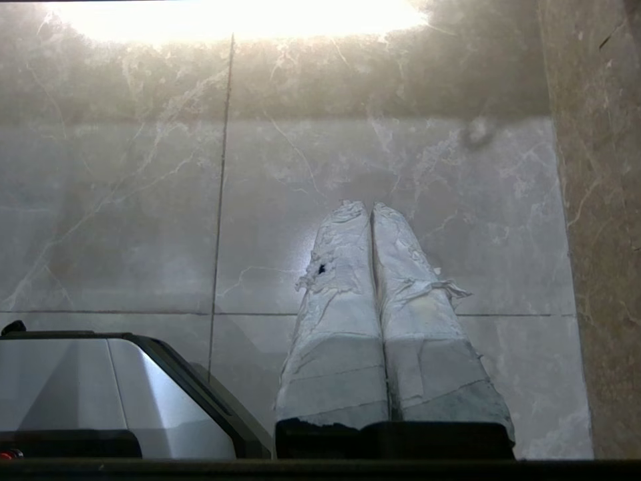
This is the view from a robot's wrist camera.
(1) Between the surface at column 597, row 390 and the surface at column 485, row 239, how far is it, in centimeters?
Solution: 25.9
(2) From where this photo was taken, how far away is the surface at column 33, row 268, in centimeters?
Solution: 69.0
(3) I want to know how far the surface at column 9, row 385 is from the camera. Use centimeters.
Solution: 41.6
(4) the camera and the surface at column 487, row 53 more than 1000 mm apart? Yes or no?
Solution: no
